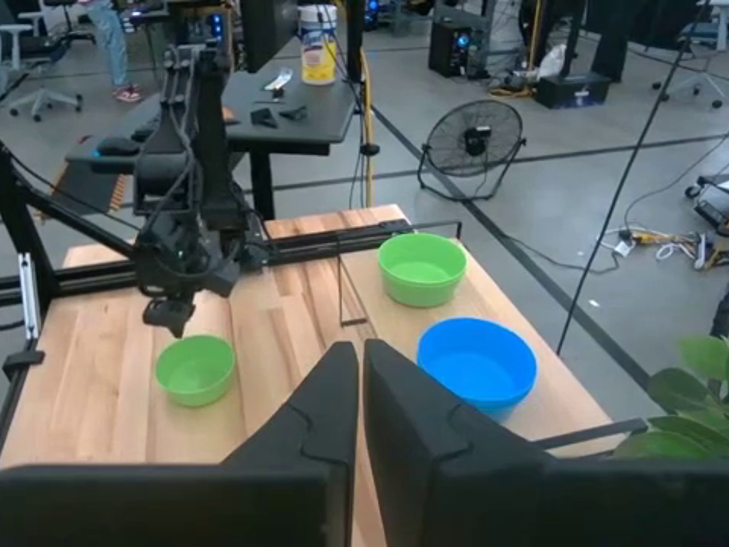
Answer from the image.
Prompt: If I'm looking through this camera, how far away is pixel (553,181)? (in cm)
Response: 320.5 centimetres.

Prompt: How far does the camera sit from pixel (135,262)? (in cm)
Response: 56.3 centimetres.

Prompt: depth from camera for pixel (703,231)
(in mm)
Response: 2736 millimetres.

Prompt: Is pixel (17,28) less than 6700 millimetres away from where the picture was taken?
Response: Yes.

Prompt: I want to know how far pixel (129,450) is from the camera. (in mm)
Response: 629 millimetres.

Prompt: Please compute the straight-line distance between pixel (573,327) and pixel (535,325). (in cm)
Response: 16.6 centimetres.

